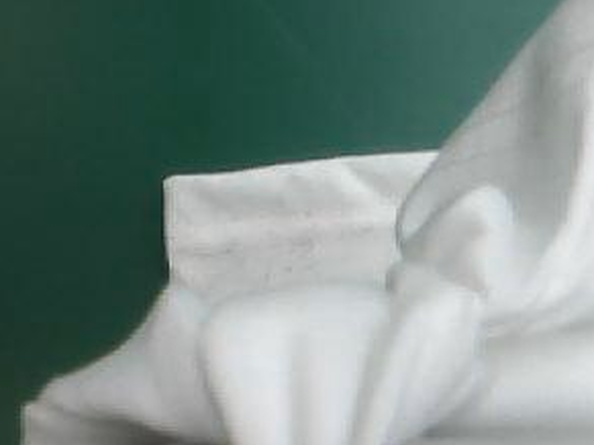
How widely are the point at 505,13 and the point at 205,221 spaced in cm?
9.7

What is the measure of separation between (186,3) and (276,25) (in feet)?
0.089

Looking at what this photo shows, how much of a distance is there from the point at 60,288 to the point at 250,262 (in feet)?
0.179

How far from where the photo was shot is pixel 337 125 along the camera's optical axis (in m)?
0.271

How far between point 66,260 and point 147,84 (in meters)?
0.054

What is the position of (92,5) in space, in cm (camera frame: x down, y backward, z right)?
(-6.2, -28.9, -5.8)

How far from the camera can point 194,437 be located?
10.7cm

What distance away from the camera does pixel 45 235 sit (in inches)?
11.07

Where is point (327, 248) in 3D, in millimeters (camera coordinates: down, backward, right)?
(7, -266, 8)

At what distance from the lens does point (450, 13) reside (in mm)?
270

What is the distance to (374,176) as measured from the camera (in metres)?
0.264

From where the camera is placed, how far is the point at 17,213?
0.284 metres

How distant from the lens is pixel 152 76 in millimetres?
283

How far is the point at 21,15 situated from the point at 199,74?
56mm

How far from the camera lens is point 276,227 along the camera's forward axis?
267 millimetres

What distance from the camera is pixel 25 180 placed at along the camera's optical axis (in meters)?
0.284

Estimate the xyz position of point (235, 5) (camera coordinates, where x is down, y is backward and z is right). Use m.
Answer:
(-0.061, -0.282, -0.017)
